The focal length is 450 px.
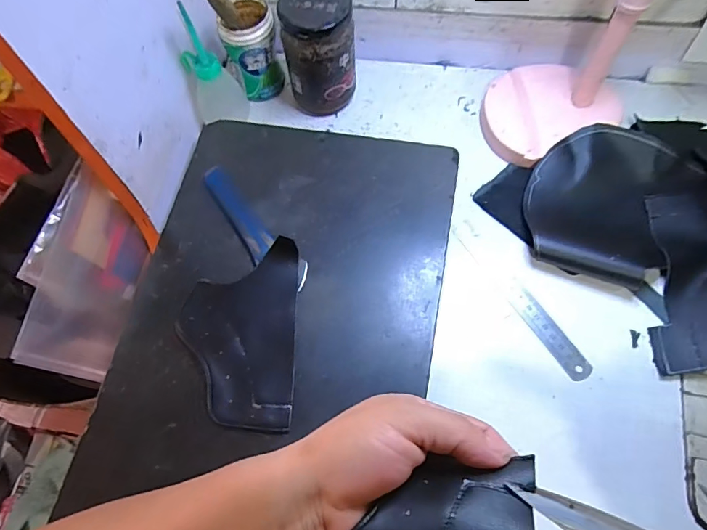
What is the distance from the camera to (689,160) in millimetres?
433

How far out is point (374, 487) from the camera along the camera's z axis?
0.184 m

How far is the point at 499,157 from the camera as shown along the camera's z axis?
1.489ft

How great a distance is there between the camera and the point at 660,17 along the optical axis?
0.454m

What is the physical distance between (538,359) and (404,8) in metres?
0.367

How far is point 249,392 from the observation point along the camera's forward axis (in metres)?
0.333

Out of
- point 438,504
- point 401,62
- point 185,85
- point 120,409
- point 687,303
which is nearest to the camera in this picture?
point 438,504

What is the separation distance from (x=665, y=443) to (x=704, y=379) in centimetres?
6.2

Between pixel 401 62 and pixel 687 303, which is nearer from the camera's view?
pixel 687 303

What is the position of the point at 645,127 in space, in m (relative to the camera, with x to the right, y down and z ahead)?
(0.271, -0.125, 0.450)

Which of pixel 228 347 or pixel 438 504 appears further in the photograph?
pixel 228 347

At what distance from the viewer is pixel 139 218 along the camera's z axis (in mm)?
403

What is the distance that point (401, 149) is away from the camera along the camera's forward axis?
433mm

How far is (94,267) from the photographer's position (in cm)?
38.0

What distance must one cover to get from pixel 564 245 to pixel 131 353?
37.1cm

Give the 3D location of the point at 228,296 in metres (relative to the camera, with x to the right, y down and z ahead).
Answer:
(-0.106, 0.028, 0.369)

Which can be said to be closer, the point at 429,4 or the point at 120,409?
the point at 120,409

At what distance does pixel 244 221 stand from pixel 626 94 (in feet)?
1.295

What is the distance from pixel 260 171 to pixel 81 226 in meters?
0.160

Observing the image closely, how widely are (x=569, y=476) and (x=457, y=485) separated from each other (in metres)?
0.183

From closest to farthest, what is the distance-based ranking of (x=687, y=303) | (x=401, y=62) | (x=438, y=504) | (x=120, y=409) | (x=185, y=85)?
(x=438, y=504)
(x=120, y=409)
(x=687, y=303)
(x=185, y=85)
(x=401, y=62)

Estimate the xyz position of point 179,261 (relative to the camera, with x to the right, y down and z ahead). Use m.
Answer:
(-0.155, -0.002, 0.392)

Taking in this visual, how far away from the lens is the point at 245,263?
0.382m
